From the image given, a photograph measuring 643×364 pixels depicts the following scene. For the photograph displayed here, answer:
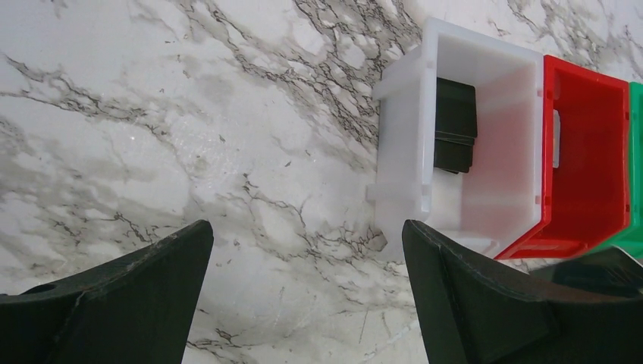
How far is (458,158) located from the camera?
31.4 cm

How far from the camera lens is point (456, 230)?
32.7 centimetres

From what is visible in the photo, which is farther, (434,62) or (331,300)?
(331,300)

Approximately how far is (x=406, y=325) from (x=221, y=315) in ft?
0.551

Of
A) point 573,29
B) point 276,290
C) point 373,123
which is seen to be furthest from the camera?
point 573,29

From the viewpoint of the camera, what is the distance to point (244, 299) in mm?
254

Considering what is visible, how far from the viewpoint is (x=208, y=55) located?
0.251 m

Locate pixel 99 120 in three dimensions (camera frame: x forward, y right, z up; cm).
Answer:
(22.4, -15.5, 4.5)

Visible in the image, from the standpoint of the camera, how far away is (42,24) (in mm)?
214

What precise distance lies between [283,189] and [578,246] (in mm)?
307

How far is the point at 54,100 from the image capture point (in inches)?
8.46

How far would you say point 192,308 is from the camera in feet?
0.401

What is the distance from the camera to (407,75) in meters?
0.249

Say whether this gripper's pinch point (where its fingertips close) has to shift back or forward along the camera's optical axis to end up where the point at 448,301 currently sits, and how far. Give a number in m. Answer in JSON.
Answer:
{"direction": "back", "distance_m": 0.051}

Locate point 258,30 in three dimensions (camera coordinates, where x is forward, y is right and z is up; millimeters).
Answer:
(266, -54, 126)

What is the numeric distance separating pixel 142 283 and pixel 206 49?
212mm

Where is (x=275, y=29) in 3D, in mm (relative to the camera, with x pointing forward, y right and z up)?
(271, -41, 129)

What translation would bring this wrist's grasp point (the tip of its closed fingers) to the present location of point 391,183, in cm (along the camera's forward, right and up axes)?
(10.6, 5.9, 2.0)

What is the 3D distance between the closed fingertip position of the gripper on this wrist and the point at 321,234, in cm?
13.1

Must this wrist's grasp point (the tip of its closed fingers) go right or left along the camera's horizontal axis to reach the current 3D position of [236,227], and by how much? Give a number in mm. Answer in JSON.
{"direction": "left", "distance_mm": 61}

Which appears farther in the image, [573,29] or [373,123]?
[573,29]

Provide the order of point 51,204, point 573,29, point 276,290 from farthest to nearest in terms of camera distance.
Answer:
point 573,29
point 276,290
point 51,204

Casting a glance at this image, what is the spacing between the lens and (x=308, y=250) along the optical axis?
10.78 inches

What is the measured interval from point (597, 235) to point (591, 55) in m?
0.251

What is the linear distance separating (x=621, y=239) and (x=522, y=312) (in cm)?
40.2

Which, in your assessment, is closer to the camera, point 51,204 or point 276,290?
point 51,204

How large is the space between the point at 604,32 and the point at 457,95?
0.978 ft
